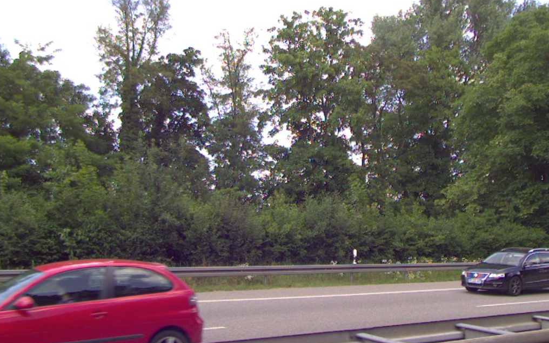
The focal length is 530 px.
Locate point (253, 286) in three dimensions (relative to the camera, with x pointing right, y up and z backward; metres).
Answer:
(-0.31, -1.58, -7.50)

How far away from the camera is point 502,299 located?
1530 centimetres

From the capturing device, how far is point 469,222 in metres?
28.4

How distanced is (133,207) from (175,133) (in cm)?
2708

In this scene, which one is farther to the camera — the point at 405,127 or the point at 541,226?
the point at 405,127

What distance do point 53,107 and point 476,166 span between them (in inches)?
1018

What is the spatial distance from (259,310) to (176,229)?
42.4 ft

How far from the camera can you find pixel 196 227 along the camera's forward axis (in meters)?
19.3

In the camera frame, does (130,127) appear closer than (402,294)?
No

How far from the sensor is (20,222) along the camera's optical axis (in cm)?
1612

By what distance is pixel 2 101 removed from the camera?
101ft

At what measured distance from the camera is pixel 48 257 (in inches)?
671

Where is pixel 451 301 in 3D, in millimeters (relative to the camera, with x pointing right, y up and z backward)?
(4886, -3449, -14662)

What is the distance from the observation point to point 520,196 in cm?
3144

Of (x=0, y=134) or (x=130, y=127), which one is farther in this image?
(x=130, y=127)

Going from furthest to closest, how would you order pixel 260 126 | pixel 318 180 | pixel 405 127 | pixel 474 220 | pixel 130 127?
pixel 405 127, pixel 260 126, pixel 318 180, pixel 130 127, pixel 474 220

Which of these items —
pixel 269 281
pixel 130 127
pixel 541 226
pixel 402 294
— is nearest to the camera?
pixel 269 281

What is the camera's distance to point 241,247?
20.5 m

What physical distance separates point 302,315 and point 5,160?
24.4 metres

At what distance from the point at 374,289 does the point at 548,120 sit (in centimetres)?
1964

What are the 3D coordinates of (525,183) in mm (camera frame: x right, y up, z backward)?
(14588, -728, -31809)

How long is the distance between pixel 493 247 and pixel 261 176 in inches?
819

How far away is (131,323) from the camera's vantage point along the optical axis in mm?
6405
